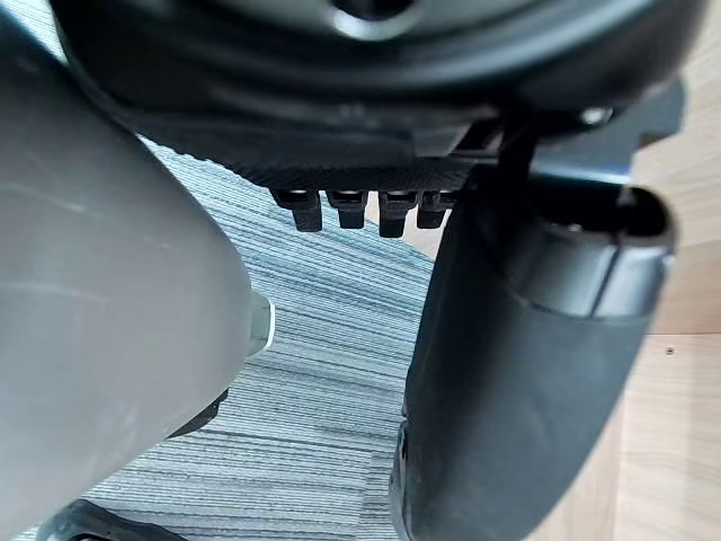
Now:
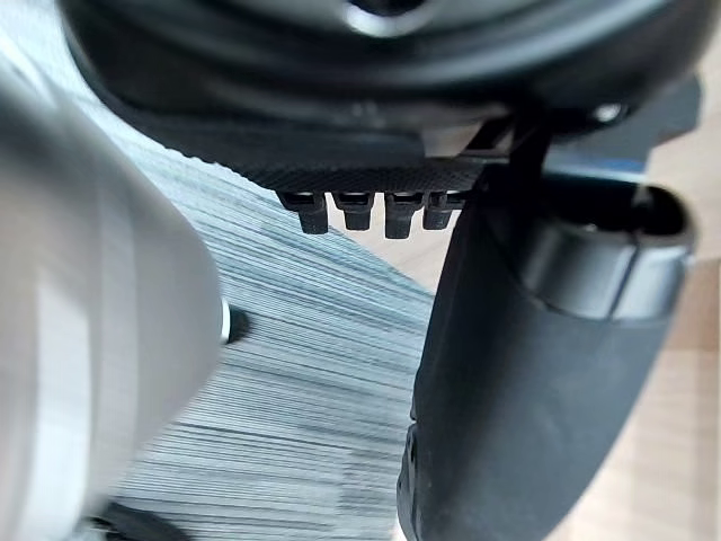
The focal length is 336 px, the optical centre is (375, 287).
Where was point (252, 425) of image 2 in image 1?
[265, 428]
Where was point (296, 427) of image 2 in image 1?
[313, 429]
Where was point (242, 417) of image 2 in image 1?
[254, 419]
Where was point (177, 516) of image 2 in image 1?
[185, 530]
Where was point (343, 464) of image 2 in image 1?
[364, 469]
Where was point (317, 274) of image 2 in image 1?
[331, 260]
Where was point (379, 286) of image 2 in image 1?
[399, 272]
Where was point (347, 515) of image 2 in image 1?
[370, 524]
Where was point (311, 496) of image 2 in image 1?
[331, 504]
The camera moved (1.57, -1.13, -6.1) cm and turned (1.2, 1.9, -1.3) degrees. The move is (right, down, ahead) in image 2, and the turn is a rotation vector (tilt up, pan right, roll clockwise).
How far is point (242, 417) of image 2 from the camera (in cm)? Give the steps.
Same point in image 1: (254, 419)
Lens distortion: small
Corrected for the turn = (254, 419) rotated by (-1.2, -1.9, 1.3) degrees = (237, 426)
Disparity in y = 426 - 417 = 9 px, too small to triangulate
Depth by eye: about 53.0 cm
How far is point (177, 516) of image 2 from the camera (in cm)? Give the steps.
Same point in image 1: (185, 530)
Lens distortion: small
Corrected for the turn = (185, 530) rotated by (-1.2, -1.9, 1.3) degrees = (161, 541)
Disparity in y = 541 - 516 = 25 px
Pixels from centre = 541 - 287 = 254 px
Depth = (focal length * move down - pixels from centre * move ahead) / disparity = (336 * (-1.13) - 254 * (-6.1)) / 25 = (-379.68 - (-1549.4)) / 25 = 1169.72 / 25 = 46.8 cm
